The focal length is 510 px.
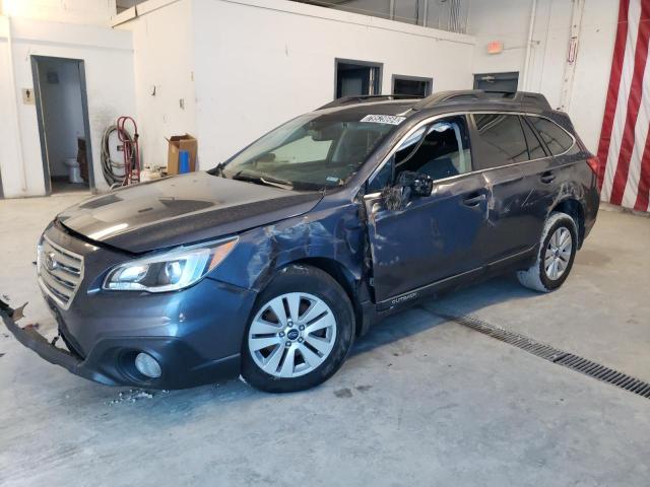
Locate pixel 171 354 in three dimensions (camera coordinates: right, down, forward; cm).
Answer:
(-63, 45, 208)

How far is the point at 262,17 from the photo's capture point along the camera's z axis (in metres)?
7.26

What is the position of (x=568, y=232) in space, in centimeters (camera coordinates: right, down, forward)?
(190, -8, 398)

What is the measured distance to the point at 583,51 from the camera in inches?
317

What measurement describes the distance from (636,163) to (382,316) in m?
6.61

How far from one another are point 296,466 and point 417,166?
171 centimetres

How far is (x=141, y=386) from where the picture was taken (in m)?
2.14

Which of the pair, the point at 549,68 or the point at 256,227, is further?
the point at 549,68

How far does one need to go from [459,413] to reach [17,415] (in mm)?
2041

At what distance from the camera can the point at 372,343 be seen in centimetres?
312

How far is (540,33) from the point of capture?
8.58 m

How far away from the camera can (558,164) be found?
12.2 ft

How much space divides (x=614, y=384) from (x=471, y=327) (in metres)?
0.91

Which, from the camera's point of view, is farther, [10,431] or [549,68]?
[549,68]

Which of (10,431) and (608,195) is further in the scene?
(608,195)

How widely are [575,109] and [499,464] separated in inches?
304

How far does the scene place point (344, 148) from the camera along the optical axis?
297 cm

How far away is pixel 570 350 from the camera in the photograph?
310 centimetres

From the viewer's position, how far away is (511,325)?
346 centimetres

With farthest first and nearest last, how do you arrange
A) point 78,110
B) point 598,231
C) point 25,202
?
point 78,110 > point 25,202 > point 598,231

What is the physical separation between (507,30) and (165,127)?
6225 millimetres

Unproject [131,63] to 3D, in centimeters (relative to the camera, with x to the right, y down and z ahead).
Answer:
(-326, -303, 859)

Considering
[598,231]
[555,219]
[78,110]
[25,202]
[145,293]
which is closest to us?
[145,293]
